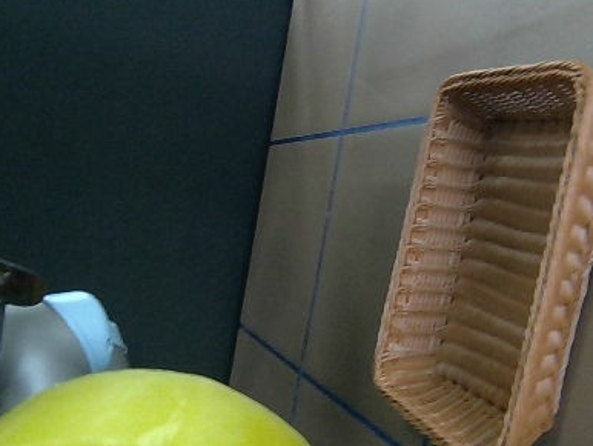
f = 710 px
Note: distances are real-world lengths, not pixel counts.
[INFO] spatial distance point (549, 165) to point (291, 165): 0.769 m
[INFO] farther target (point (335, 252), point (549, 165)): Point (335, 252)
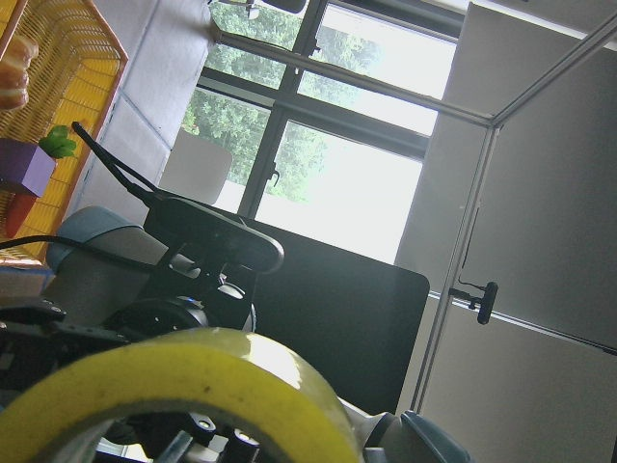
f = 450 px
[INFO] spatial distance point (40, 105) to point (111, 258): 0.498 m
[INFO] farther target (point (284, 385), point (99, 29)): Point (99, 29)
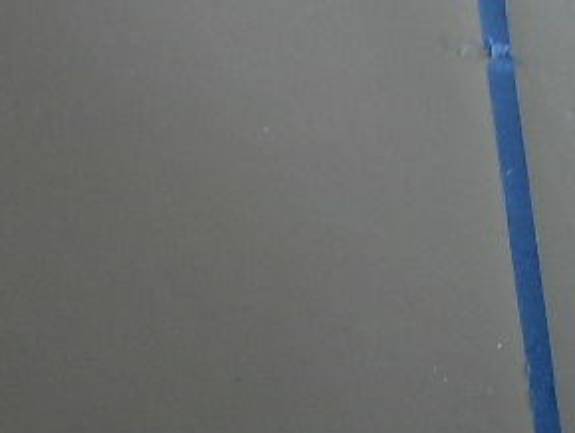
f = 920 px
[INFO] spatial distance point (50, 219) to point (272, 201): 0.083 m
